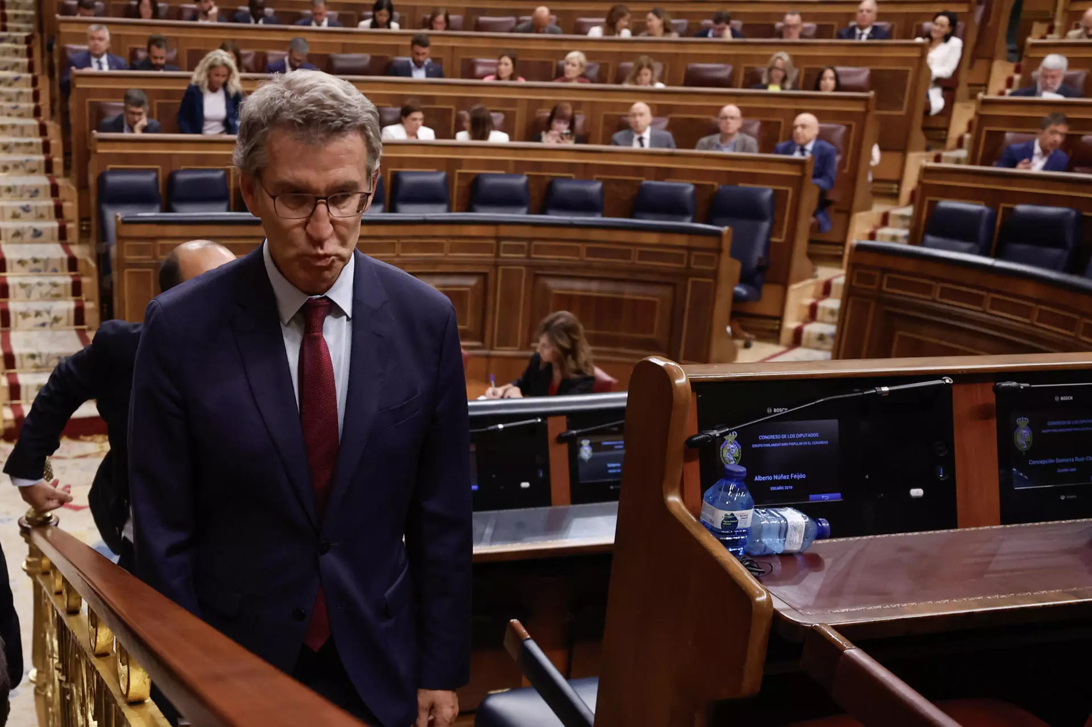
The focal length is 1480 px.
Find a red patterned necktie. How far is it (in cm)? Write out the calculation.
Position in the image: (319, 434)
Edge pixels: (315, 300), (319, 647)
Size in the image = sqrt((319 - 315)^2 + (647 - 300)^2) = 347 px
Real size: about 50.8 cm
Depth = focal length * real size / size in the image = 1480 * 50.8 / 347 = 216.7 cm
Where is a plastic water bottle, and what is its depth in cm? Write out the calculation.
Position in the image: (728, 509)
Edge pixels: (728, 552), (729, 465)
Size in the image = sqrt((729 - 728)^2 + (552 - 465)^2) = 87 px
Real size: about 13.7 cm
Depth = focal length * real size / size in the image = 1480 * 13.7 / 87 = 233.1 cm
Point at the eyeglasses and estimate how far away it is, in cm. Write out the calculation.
Position in the image: (311, 201)
Edge pixels: (273, 205), (367, 203)
Size in the image = sqrt((367 - 273)^2 + (205 - 203)^2) = 94 px
Real size: about 13.3 cm
Depth = focal length * real size / size in the image = 1480 * 13.3 / 94 = 209.4 cm
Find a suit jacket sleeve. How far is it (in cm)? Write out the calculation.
Position in the image: (445, 531)
Edge pixels: (438, 688), (451, 311)
Size in the image = sqrt((451 - 438)^2 + (688 - 311)^2) = 377 px
Real size: about 58.4 cm
Depth = focal length * real size / size in the image = 1480 * 58.4 / 377 = 229.3 cm
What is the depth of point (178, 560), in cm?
213.8
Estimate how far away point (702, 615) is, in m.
2.234
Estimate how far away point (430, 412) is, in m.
2.246
